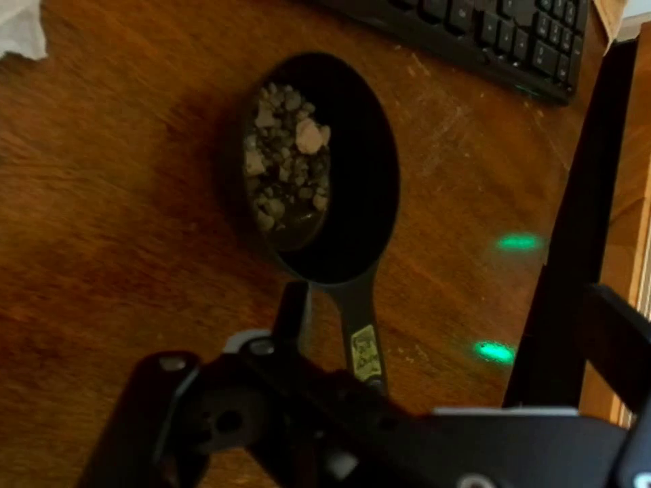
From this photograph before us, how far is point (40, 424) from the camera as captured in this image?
0.568 ft

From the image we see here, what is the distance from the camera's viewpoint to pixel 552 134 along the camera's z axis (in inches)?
15.58

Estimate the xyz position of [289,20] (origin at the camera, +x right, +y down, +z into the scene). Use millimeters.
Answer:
(-16, -101, 227)

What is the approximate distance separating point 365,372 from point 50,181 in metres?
0.143

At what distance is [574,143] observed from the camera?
1.385 feet

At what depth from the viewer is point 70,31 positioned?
17.2 centimetres

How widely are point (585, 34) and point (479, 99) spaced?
170mm

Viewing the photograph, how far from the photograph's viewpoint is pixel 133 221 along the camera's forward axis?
0.618 ft

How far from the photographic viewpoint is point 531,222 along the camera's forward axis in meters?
0.384

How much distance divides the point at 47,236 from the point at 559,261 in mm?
391

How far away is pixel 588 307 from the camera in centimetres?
14.9

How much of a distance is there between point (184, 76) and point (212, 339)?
107mm

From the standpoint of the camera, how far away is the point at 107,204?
0.597 ft

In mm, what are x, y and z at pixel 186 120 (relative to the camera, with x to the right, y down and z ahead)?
(-55, -49, 199)

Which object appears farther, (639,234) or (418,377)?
(639,234)

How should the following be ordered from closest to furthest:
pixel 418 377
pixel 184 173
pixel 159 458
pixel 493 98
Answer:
pixel 159 458 → pixel 184 173 → pixel 418 377 → pixel 493 98

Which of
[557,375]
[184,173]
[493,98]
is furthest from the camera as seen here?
[557,375]

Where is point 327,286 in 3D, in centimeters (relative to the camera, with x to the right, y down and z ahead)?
(0.1, 1.7, 20.0)

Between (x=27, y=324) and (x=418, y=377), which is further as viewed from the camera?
(x=418, y=377)

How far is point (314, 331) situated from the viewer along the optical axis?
0.248 metres

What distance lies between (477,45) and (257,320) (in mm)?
211

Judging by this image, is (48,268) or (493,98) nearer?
(48,268)

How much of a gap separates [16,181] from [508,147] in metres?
0.305
